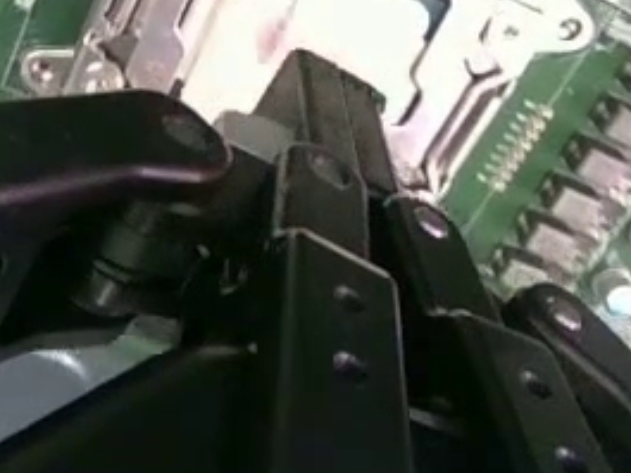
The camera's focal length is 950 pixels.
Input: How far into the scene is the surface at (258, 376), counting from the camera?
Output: 3.4 in
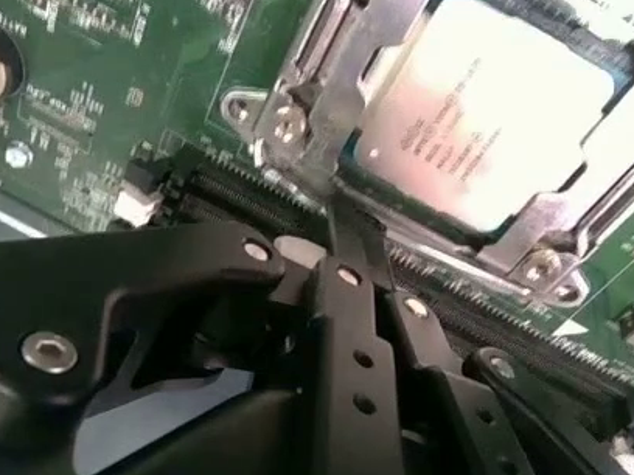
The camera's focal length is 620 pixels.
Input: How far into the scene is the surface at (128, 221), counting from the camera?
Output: 6.2 in
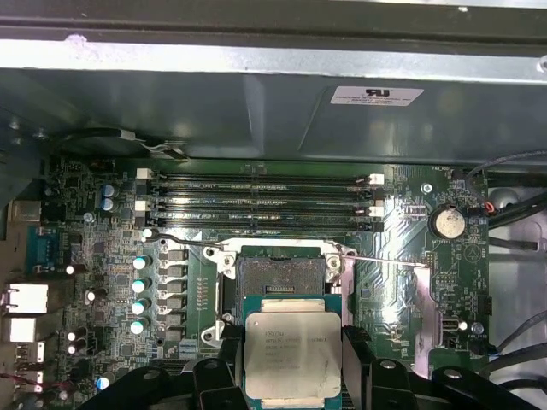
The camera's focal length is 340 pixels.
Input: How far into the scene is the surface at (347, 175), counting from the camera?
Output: 9.0 in
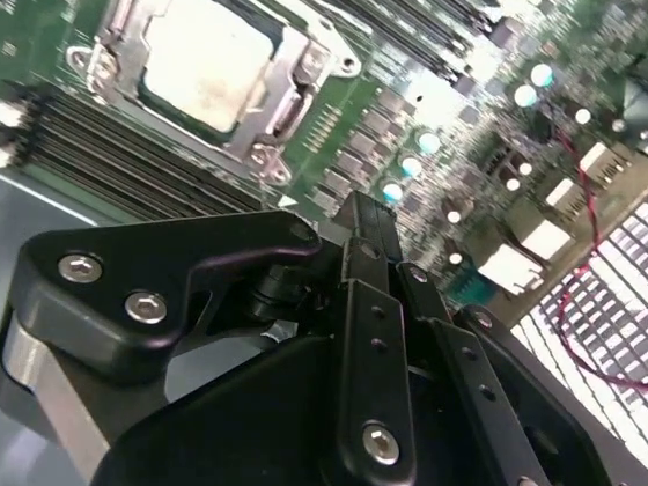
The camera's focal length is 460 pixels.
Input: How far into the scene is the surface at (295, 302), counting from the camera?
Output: 4.6 in
